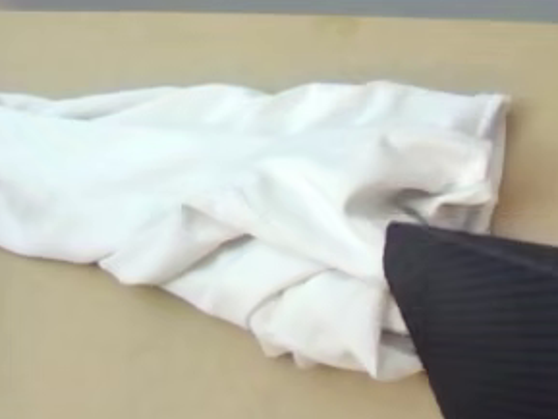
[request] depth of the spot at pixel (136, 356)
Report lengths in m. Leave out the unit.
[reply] 0.464
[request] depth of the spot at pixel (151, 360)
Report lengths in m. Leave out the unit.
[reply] 0.458
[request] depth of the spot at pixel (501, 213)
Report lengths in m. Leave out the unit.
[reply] 0.426
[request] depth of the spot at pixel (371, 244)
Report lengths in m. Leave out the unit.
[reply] 0.365
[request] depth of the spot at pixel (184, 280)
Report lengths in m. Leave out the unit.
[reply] 0.457
